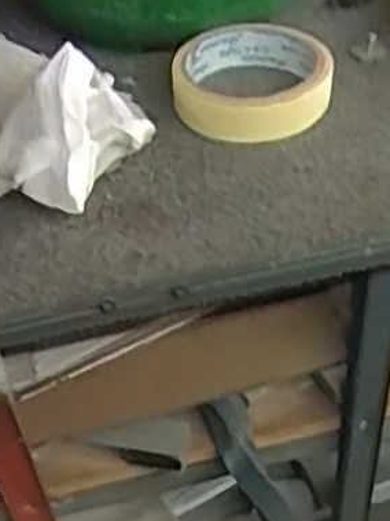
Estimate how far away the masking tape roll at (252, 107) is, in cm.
53.8
